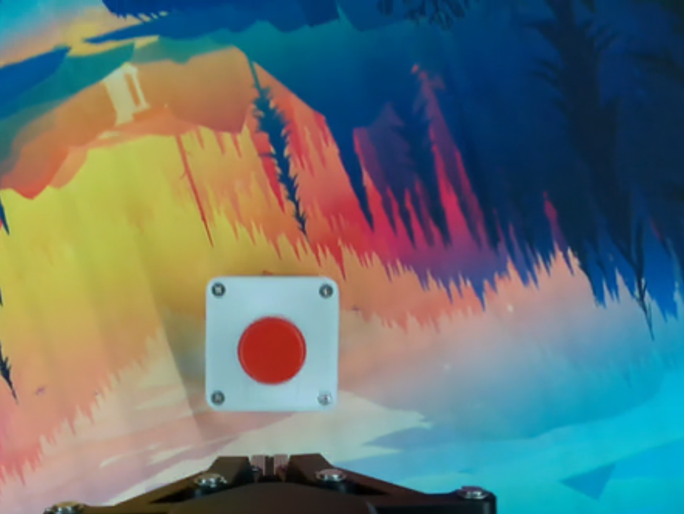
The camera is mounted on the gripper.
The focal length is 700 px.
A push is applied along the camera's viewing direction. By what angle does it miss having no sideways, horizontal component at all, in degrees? about 6°
